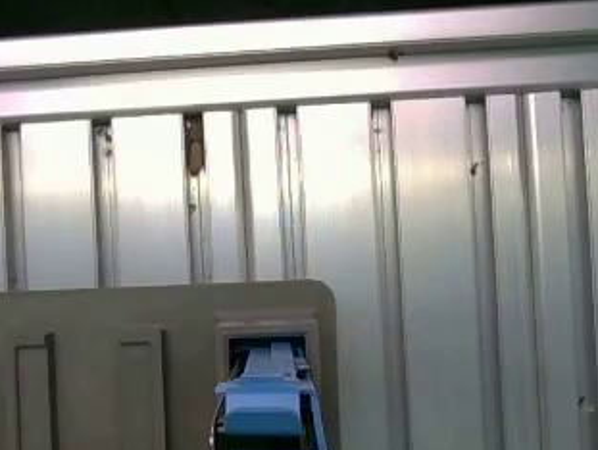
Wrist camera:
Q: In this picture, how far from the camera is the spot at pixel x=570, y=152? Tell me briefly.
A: Around 0.332 metres.
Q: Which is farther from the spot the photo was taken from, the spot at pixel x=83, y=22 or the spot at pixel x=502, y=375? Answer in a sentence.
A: That would be the spot at pixel x=83, y=22.
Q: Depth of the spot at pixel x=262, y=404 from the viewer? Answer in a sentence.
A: That's 0.161 metres.
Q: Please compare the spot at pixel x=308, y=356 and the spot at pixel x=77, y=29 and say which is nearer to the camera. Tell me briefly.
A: The spot at pixel x=308, y=356.
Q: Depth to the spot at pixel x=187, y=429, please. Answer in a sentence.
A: The spot at pixel x=187, y=429 sits about 0.308 metres away.
